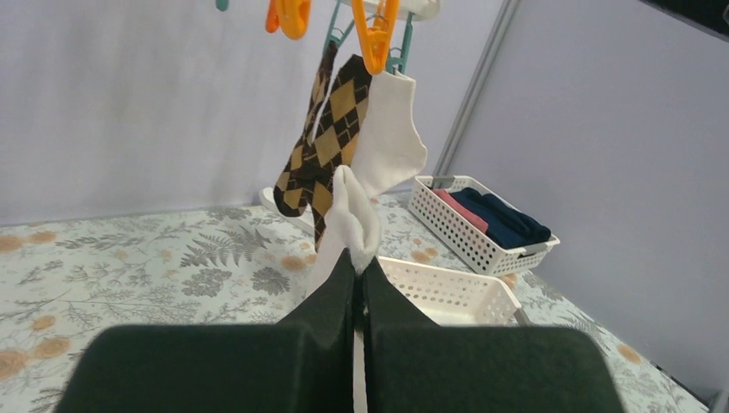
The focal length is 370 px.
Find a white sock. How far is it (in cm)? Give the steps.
Pixel: (390, 155)
Edge pixels: (381, 192), (409, 77)
Span in pixels = √((409 − 381)² + (192 − 77)²) = 118 px
True span ≈ 12.8 cm
Depth = focal length × true span ÷ span in pixels = 370 × 12.8 ÷ 118 = 40.1 cm
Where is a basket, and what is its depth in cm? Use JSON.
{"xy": [492, 260], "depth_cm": 71.3}
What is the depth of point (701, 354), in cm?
67.3
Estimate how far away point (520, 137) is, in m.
0.899
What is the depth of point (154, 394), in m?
0.031
